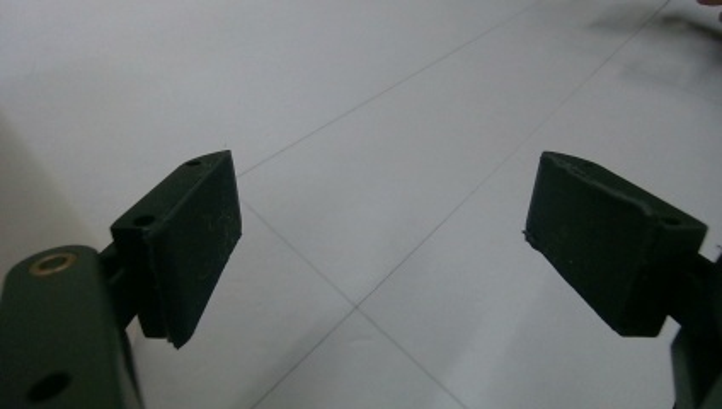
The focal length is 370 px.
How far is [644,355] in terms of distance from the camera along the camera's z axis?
0.472 ft

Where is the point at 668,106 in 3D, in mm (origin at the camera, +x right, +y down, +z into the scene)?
(225, -72, 267)

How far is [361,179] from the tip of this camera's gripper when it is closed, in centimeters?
8.4

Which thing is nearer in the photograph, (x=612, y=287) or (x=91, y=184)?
(x=612, y=287)

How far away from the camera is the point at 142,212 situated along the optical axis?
0.071 meters

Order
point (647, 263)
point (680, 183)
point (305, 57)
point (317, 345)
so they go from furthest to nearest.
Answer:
point (305, 57)
point (680, 183)
point (317, 345)
point (647, 263)

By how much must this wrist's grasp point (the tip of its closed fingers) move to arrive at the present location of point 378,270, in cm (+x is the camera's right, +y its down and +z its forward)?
(0.3, 3.2, 5.0)

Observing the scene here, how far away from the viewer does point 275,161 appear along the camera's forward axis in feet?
0.637

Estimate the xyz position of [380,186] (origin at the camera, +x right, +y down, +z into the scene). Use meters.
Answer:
(0.010, -0.009, 0.189)

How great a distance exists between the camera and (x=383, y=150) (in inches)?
8.18

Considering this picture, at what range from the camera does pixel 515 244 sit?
0.569 ft

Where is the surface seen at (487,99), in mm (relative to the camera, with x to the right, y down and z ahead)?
(87, -72, 252)

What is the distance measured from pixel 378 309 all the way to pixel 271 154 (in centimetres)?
10.1

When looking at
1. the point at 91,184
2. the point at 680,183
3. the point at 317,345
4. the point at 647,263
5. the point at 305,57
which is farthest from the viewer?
the point at 305,57

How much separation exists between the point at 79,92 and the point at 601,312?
10.72 inches

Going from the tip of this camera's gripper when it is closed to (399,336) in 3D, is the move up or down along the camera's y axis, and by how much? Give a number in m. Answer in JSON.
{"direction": "down", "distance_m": 0.054}

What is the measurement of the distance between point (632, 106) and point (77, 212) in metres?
0.344

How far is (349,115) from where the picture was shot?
227mm

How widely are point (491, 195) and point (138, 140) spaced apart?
188 millimetres

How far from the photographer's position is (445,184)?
0.195 meters

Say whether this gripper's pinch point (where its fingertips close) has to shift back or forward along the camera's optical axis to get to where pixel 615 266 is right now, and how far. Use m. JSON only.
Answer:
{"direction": "back", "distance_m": 0.033}

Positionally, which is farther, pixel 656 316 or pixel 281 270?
pixel 281 270

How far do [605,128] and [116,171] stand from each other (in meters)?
0.290

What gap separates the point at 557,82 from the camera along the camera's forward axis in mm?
276

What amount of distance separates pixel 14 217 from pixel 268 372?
0.430 ft

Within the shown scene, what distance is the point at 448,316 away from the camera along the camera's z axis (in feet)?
0.480
